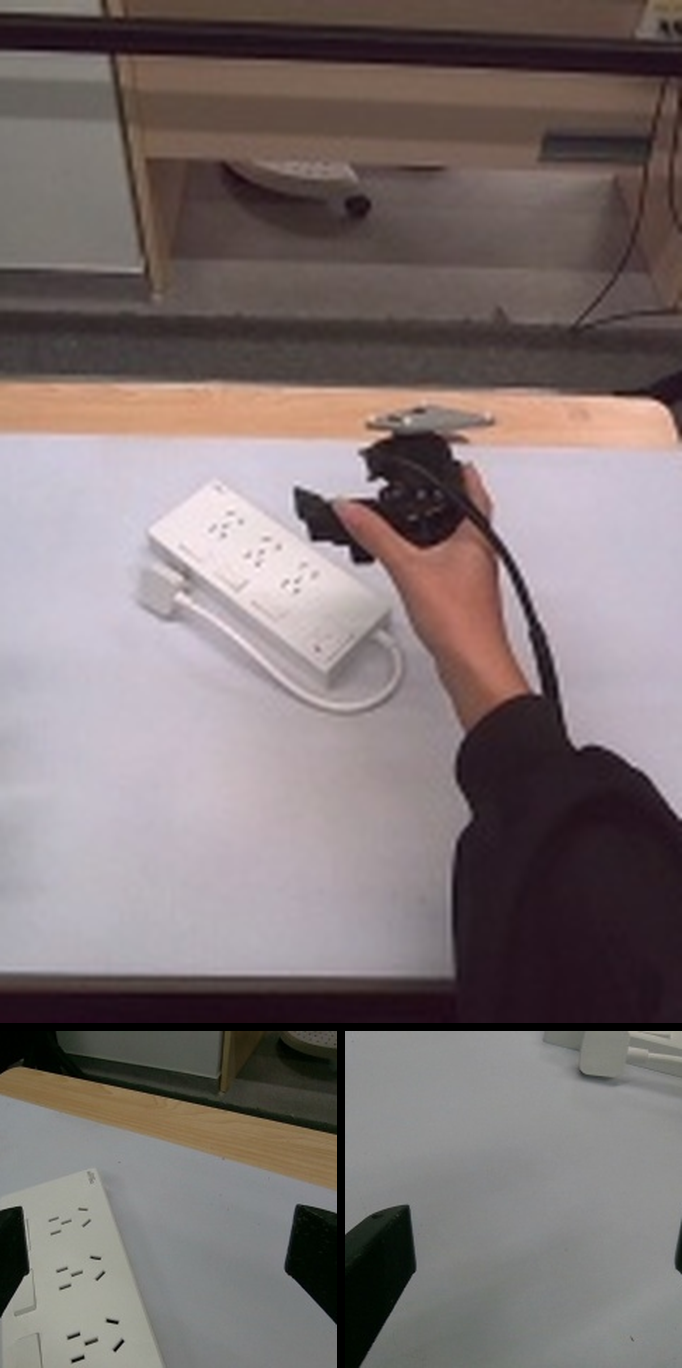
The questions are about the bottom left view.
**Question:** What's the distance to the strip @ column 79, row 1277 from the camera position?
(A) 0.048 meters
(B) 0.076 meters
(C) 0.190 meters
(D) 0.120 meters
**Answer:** (C) 0.190 meters

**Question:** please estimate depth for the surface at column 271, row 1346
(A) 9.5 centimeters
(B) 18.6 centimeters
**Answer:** (B) 18.6 centimeters

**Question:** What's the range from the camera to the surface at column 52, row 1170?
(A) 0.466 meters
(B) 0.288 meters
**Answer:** (B) 0.288 meters

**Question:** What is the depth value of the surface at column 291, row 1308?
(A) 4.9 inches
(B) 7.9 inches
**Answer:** (B) 7.9 inches

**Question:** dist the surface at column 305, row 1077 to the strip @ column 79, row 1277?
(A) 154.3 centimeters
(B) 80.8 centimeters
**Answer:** (A) 154.3 centimeters

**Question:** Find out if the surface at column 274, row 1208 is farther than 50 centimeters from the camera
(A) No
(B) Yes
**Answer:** (A) No

